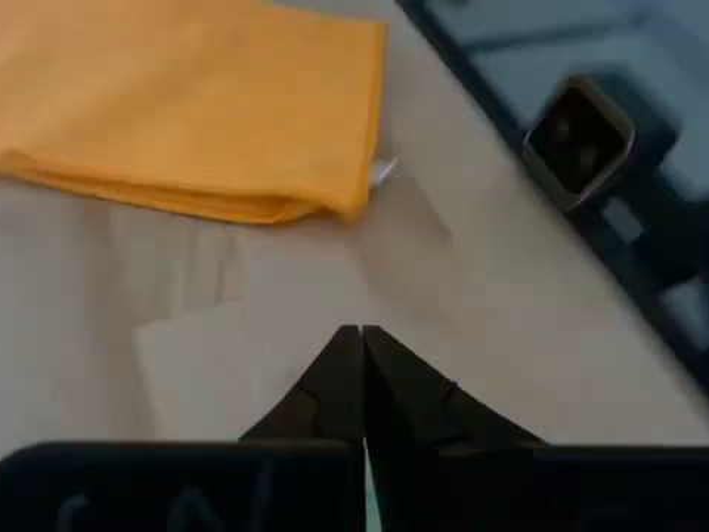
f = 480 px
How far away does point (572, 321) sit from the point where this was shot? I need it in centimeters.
20.1 centimeters.

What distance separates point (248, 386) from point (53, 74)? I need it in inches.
7.6 inches.

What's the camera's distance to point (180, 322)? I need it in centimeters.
17.6 centimeters.

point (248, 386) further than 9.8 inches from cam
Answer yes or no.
No.

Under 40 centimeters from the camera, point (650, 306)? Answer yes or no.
Yes.

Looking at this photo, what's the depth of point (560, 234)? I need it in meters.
0.226 meters.

